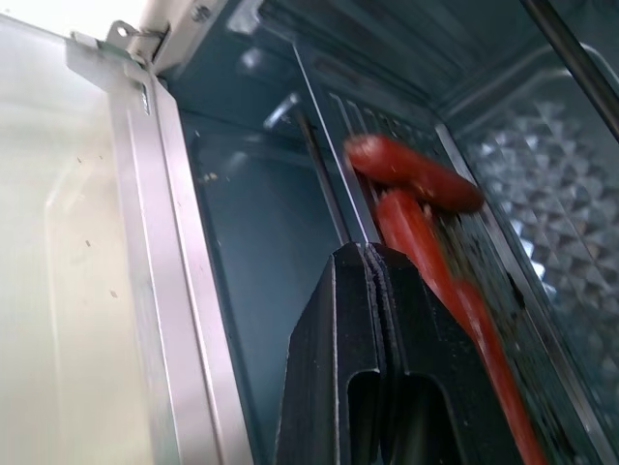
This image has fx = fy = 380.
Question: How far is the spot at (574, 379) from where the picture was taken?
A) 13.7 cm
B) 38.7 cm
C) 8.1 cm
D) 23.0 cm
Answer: D) 23.0 cm

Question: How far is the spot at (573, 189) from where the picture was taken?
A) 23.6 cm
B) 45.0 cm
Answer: A) 23.6 cm

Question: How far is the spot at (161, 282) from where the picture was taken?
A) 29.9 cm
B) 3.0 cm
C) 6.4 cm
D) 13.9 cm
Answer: D) 13.9 cm

